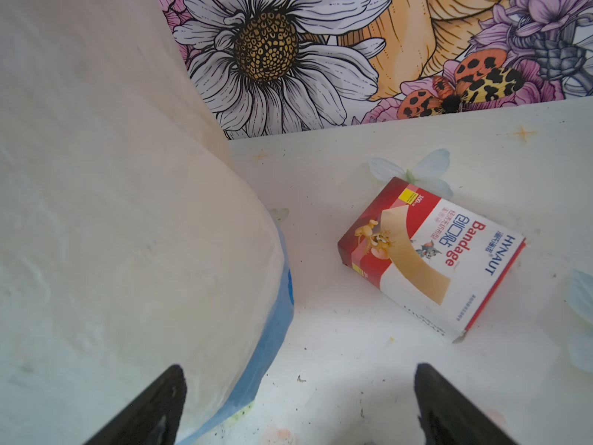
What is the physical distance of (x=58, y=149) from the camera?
2.80 inches

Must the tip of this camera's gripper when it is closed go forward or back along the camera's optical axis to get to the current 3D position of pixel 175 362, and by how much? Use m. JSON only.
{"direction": "forward", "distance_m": 0.018}

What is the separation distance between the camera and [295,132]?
44.1 cm

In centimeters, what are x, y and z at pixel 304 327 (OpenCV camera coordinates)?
(0.9, 10.9, 27.2)

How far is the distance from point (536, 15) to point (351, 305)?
0.355 metres

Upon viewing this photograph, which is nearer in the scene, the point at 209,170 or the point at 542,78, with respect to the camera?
the point at 209,170

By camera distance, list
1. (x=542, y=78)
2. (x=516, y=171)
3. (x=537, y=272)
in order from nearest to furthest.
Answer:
(x=537, y=272)
(x=516, y=171)
(x=542, y=78)

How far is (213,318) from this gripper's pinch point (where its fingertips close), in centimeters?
5.4

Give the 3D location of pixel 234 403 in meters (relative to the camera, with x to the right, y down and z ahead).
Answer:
(-0.038, 0.102, 0.147)

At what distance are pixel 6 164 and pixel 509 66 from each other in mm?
455

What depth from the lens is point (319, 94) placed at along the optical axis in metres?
0.393

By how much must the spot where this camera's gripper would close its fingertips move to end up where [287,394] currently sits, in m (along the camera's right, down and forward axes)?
(-0.011, 0.107, 0.152)

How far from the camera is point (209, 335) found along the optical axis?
0.123 m

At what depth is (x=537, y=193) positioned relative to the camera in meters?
0.270

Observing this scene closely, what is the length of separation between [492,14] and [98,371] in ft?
1.435

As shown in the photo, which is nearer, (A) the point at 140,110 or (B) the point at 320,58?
(A) the point at 140,110

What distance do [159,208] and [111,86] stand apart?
0.040 m

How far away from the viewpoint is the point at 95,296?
0.274 feet

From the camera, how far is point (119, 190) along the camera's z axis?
8.5cm

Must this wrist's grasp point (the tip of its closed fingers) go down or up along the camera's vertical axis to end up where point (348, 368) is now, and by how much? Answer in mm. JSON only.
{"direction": "down", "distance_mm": 80}

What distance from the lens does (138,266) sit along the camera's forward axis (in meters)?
0.092

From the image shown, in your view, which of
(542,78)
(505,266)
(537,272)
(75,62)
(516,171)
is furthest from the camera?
(542,78)

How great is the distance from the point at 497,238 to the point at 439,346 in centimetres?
10.5

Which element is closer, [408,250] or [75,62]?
[75,62]

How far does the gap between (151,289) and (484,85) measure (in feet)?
1.438

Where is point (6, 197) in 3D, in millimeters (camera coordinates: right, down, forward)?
(-75, -6, 65)

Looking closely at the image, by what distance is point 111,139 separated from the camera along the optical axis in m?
0.082
